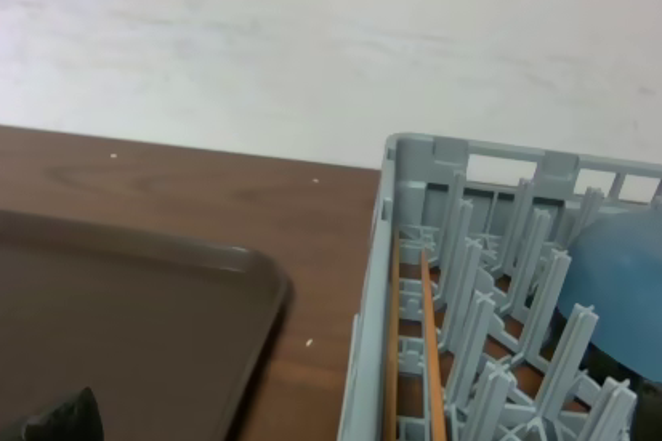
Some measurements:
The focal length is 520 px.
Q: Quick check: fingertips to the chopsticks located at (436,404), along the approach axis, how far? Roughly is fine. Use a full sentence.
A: Counting only the direction the gripper points, the chopsticks located at (436,404) is ahead of the jaw tips by 15 centimeters.
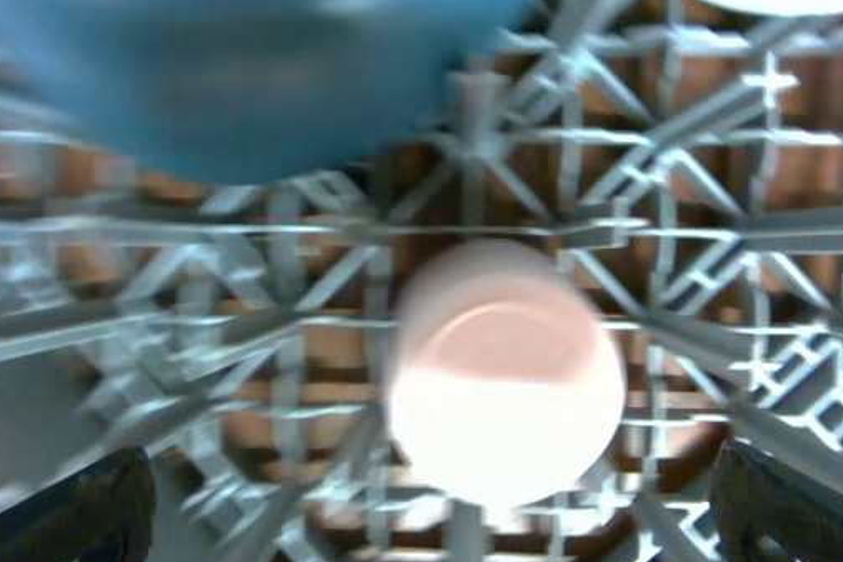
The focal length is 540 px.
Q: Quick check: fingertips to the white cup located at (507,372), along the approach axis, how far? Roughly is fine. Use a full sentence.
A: Counting only the direction the gripper points, the white cup located at (507,372) is ahead of the jaw tips by 4 centimeters.
